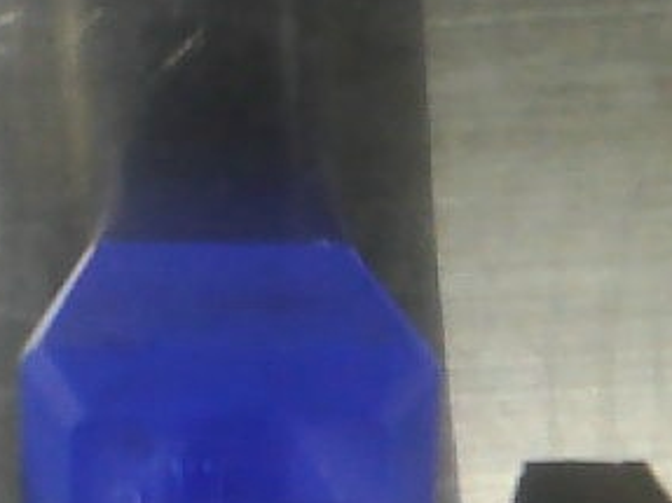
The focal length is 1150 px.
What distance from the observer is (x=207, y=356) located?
116 mm

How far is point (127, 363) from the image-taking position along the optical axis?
114 millimetres

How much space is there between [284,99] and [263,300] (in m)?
0.05

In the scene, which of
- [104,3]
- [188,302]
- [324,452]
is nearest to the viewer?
[324,452]

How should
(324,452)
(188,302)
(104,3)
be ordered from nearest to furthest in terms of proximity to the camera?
1. (324,452)
2. (188,302)
3. (104,3)

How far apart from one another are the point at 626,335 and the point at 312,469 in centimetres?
9.1

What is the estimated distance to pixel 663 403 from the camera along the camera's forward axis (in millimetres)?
193

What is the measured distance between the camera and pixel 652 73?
184 mm

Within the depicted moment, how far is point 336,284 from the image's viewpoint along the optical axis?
0.15 metres

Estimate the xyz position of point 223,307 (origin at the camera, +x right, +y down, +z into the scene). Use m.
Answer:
(-0.013, 0.007, 0.136)

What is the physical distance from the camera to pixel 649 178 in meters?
0.19

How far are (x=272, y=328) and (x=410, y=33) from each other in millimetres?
69

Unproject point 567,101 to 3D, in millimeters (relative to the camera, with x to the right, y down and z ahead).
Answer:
(35, -23, 183)

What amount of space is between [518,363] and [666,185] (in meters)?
0.04

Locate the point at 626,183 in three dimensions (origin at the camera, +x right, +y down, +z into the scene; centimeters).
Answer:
(4.4, -1.0, 18.6)

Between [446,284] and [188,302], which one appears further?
[446,284]

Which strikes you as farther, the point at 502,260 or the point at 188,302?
the point at 502,260

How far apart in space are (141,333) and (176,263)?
43mm

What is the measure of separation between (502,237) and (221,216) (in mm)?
44

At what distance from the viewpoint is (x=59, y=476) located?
4.38 inches

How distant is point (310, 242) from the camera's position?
0.596 ft

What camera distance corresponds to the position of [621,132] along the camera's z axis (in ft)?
0.61

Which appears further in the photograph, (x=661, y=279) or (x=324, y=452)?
(x=661, y=279)
